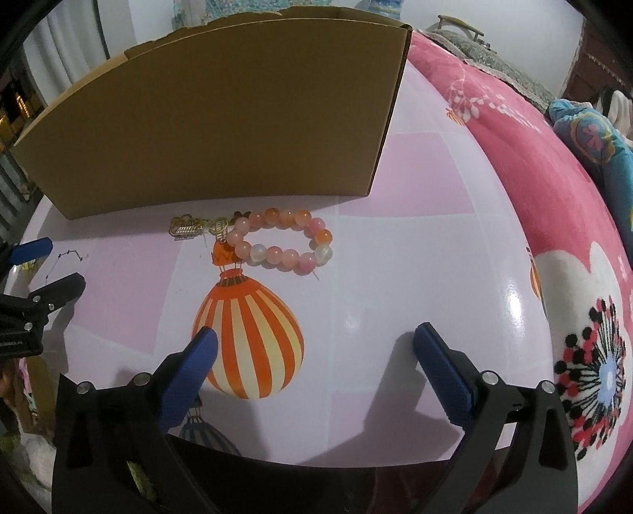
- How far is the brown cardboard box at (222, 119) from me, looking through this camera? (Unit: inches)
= 3.9
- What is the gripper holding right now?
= Nothing, its jaws are empty
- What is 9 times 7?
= 63
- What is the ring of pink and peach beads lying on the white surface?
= It looks like a beaded bracelet.
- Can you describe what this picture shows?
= Open gripper jaws are over a shiny table with a hot-air balloon design, where a beaded loop lies in front of a brown cardboard box, beside pink floral fabric.
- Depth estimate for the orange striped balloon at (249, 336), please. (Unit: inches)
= 4.6
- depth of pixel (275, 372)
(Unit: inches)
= 4.3
